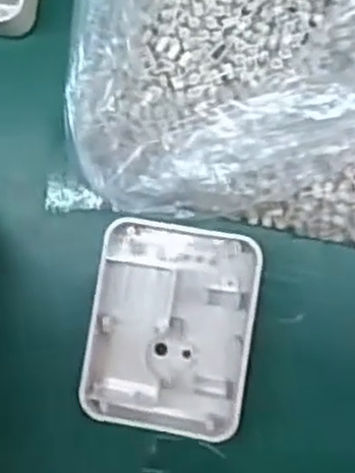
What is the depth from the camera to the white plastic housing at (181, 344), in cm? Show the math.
Edge pixels: (187, 226), (153, 432)
True size parallel to the image plane ≈ 13.6 cm
Apparent size = √((187 - 153)² + (432 - 226)²) = 209 px
Focal length ≈ 760 px
Depth = focal length · true size / apparent size = 760 · 13.6 / 209 = 49.5 cm
